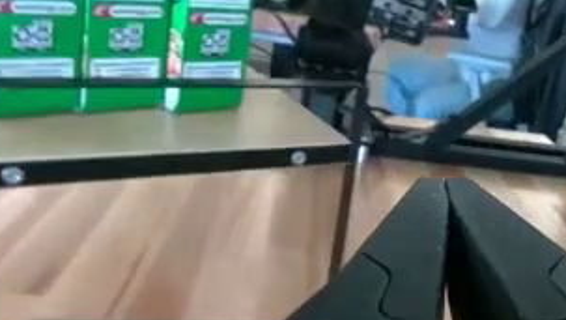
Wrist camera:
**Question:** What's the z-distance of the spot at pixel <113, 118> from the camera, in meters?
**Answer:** Its depth is about 0.326m.

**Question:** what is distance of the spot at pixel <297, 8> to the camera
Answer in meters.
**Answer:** 0.533m from the camera.

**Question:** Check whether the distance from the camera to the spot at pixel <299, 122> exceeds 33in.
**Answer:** No

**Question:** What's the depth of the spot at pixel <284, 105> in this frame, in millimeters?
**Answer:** The depth is 387mm.

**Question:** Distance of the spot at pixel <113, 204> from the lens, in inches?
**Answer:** Its depth is about 22.0in.

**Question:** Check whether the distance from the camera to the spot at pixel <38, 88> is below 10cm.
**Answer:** No

